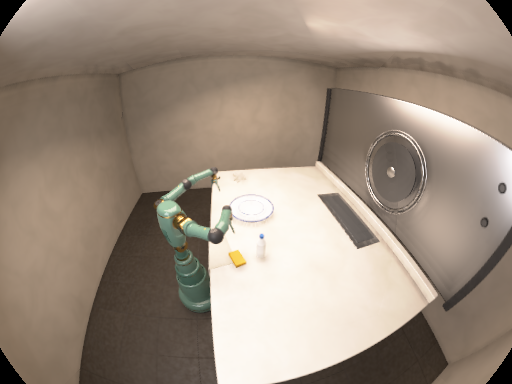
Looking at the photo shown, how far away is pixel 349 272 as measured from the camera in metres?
1.119

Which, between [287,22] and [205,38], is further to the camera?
[205,38]

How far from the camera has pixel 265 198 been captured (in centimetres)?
187.7

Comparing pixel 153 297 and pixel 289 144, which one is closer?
pixel 153 297

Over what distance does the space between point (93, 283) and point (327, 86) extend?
5.100 m

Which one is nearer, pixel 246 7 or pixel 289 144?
pixel 246 7

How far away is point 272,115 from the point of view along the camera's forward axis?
10.424ft

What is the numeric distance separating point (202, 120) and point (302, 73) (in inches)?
81.24

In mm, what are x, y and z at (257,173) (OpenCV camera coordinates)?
(20, -248, 2412)

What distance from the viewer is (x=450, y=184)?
772 mm

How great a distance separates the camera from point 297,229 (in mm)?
1525

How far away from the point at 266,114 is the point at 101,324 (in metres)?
4.139

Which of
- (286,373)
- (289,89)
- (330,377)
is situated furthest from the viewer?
(289,89)

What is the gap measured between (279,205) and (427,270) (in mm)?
1603

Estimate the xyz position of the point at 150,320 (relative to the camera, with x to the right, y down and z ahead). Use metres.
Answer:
(-1.163, 1.416, 1.394)

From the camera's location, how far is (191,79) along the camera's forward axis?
2559 millimetres

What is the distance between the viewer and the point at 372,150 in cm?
157.5

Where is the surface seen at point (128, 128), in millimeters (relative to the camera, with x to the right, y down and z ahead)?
(-2464, -1227, 2736)

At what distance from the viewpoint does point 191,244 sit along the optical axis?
2.427 metres

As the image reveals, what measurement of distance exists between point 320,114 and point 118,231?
4384 mm

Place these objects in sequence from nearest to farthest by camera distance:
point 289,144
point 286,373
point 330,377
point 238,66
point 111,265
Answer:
1. point 286,373
2. point 330,377
3. point 111,265
4. point 238,66
5. point 289,144

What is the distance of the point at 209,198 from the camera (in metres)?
3.419

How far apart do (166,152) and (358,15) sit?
353.2cm
